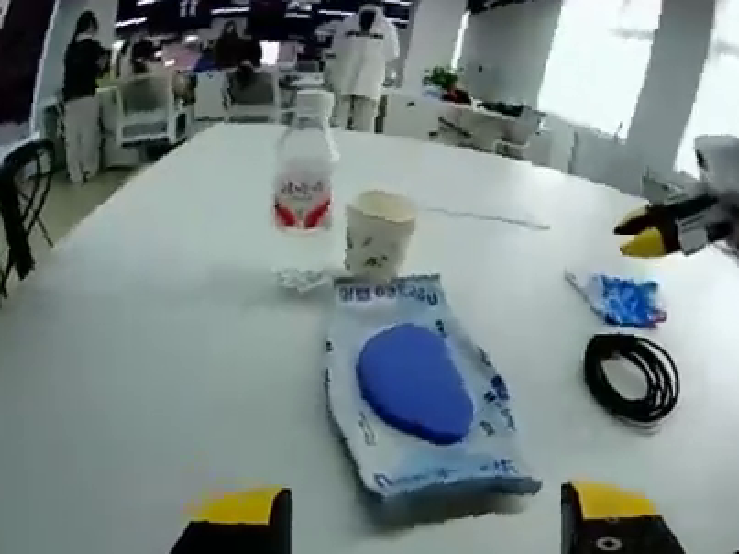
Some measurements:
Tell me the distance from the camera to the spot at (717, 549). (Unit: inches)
5.5 inches.
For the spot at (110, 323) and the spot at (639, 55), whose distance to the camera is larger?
The spot at (639, 55).
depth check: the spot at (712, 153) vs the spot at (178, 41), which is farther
The spot at (178, 41).
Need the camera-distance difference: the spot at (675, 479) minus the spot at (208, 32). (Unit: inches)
-100.5 inches.
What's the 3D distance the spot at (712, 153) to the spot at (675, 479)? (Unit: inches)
11.9 inches.
